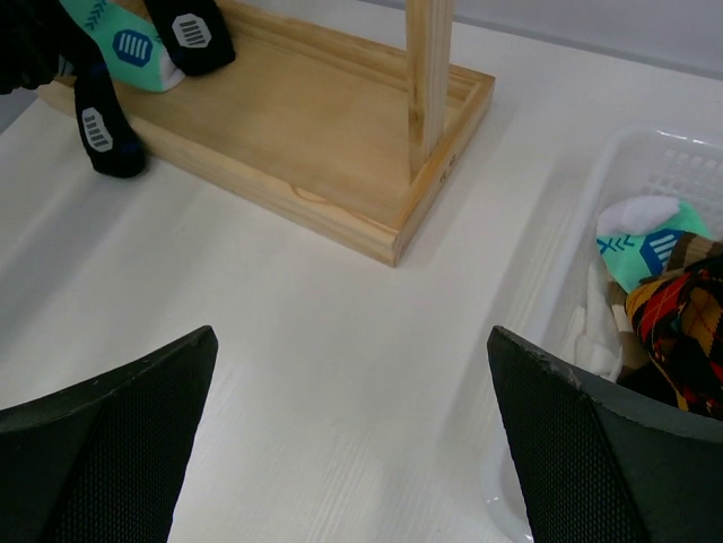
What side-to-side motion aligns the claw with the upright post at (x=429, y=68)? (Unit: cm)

right: 5.8

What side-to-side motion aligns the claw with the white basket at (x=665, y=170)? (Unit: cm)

right: 27.0

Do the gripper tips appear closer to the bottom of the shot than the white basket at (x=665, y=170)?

yes

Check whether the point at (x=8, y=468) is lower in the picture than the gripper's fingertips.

yes

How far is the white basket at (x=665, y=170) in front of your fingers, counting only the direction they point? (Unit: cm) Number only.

23.4

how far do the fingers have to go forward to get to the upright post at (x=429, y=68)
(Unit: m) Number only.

0.265

